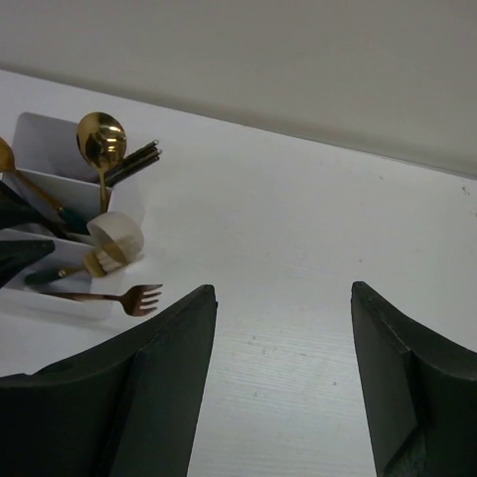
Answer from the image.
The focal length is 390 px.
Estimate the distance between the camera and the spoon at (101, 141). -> ~12.5 inches
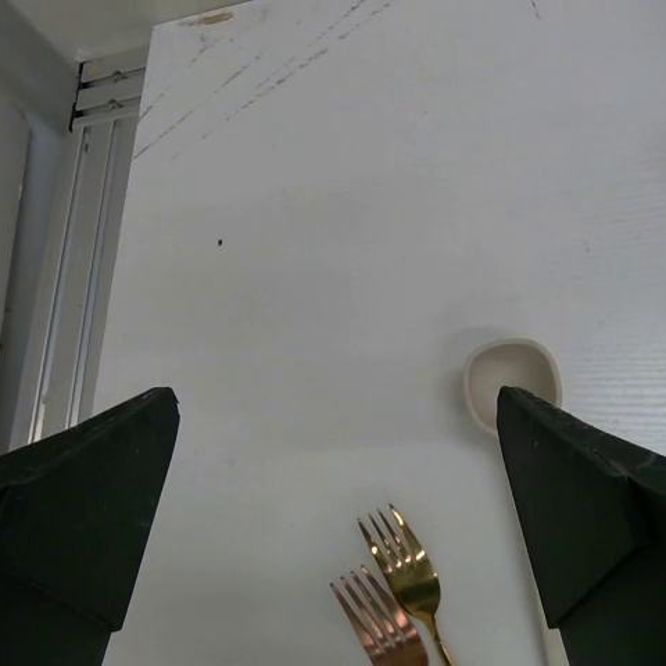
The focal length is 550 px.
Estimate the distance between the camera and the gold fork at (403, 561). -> ~10.5 inches
